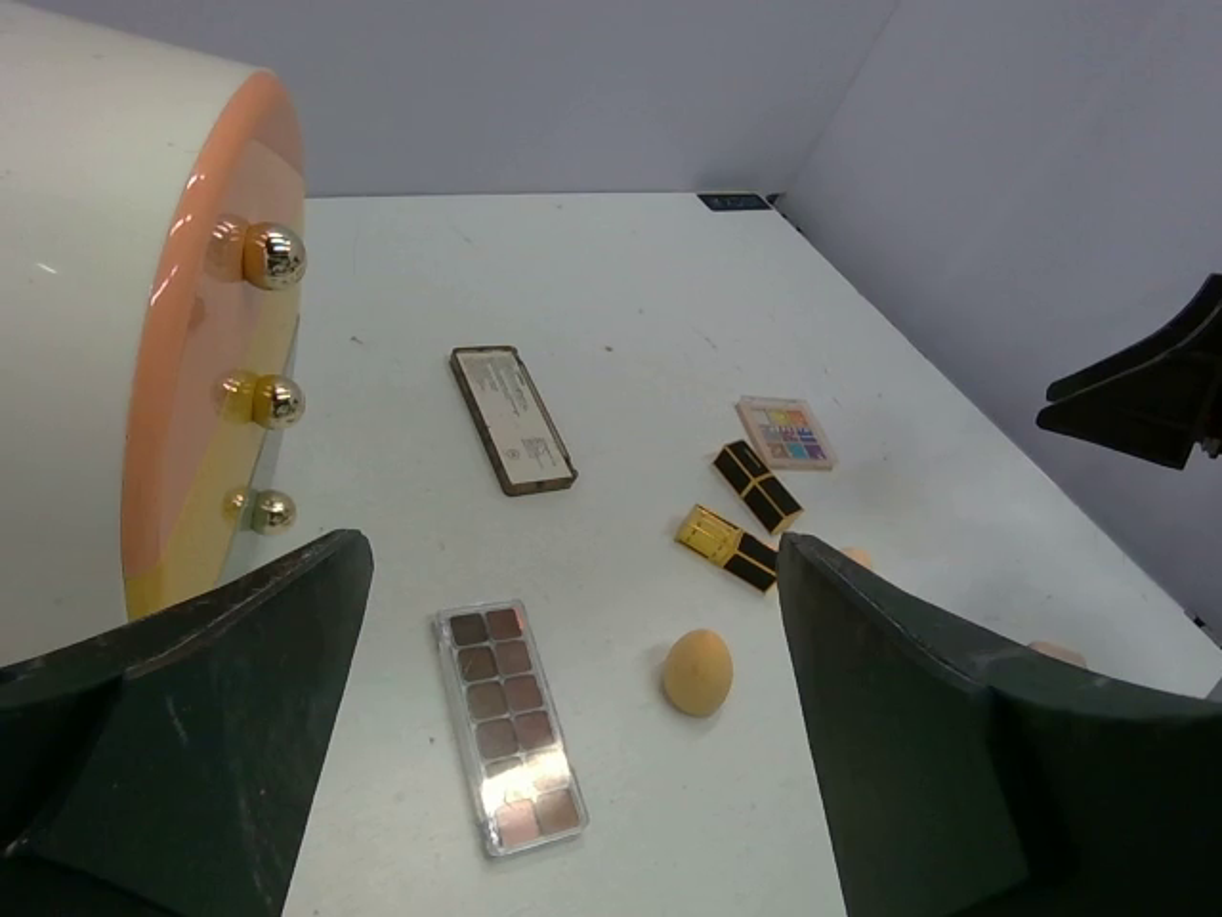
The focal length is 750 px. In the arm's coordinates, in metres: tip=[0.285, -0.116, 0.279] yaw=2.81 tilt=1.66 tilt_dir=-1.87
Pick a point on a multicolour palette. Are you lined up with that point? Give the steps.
Multicolour palette: at (516, 759)
Spot straight below the gripper: (384, 900)
Offset right in the image ≈ 0.053 m
Offset up in the image ≈ 0.070 m
Image right, in the arm's axes = (cos(yaw), sin(yaw)) = (cos(2.81), sin(2.81)) = (-0.946, 0.326)
Image up, in the arm's axes = (-sin(yaw), cos(yaw)) = (-0.326, -0.946)
Move = offset right × image right + offset up × image up = 0.053 × (-0.946, 0.326) + 0.070 × (-0.326, -0.946) = (-0.073, -0.049) m
Target = tip + move = (0.285, -0.116) + (-0.073, -0.049) = (0.212, -0.165) m
Length of the move = √((-0.073)² + (-0.049)²) = 0.088 m
Lined up (within 0.02 m)? 0.088 ≥ 0.02, so no
